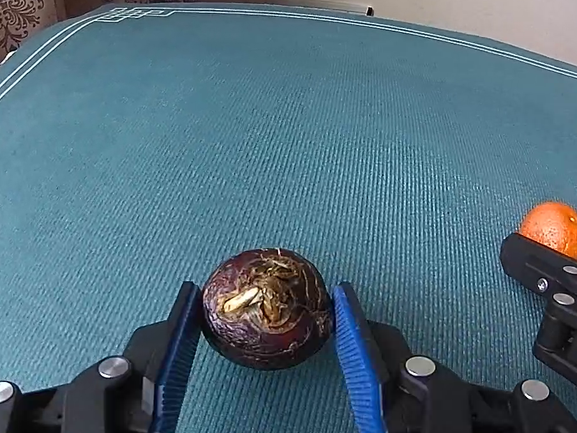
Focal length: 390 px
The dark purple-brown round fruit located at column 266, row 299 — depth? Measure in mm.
Relative to the camera, the dark purple-brown round fruit located at column 266, row 299 sits at a depth of 107 mm.
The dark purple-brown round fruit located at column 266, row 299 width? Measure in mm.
The dark purple-brown round fruit located at column 266, row 299 measures 37 mm across.
